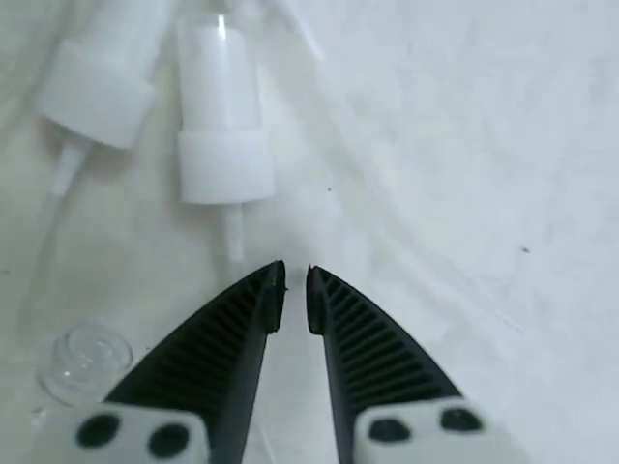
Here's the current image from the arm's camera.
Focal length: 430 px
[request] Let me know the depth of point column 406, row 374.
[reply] roughly 9.2 cm
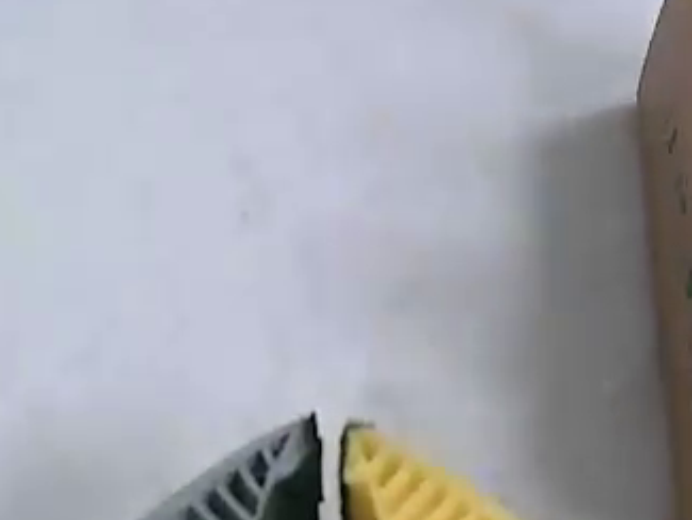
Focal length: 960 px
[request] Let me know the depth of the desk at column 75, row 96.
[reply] roughly 27.1 cm
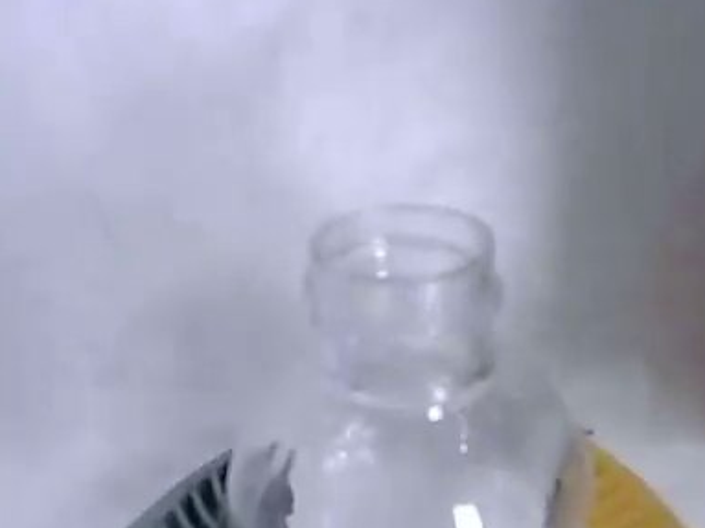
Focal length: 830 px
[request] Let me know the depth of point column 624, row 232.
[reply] roughly 12.3 cm
